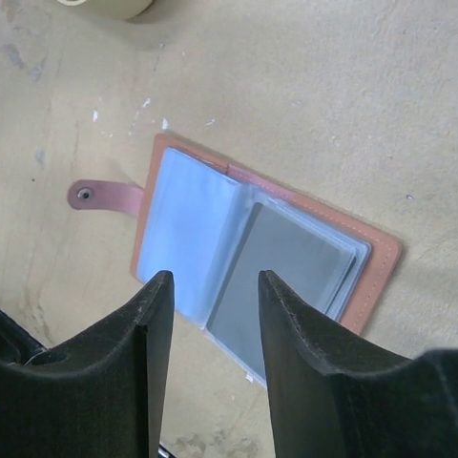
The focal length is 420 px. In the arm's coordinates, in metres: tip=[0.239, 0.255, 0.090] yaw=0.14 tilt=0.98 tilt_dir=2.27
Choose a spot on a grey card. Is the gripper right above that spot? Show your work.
Grey card: at (281, 248)
Spot straight below the gripper: (304, 254)
Offset right in the picture: about -0.013 m
Offset up in the picture: about 0.002 m
Picture right, in the arm's axes = (cos(yaw), sin(yaw)) = (cos(0.14), sin(0.14)) = (0.990, 0.140)
Picture up, in the arm's axes = (-sin(yaw), cos(yaw)) = (-0.140, 0.990)
Move = offset right * picture right + offset up * picture up = -0.013 * (0.990, 0.140) + 0.002 * (-0.140, 0.990) = (-0.013, 0.000) m
New position = tip + move = (0.239, 0.255) + (-0.013, 0.000) = (0.226, 0.255) m
Distance to move = sqrt((-0.013)^2 + 0.000^2) = 0.013 m
Lined up (within 0.02 m)? 0.013 < 0.02, so yes
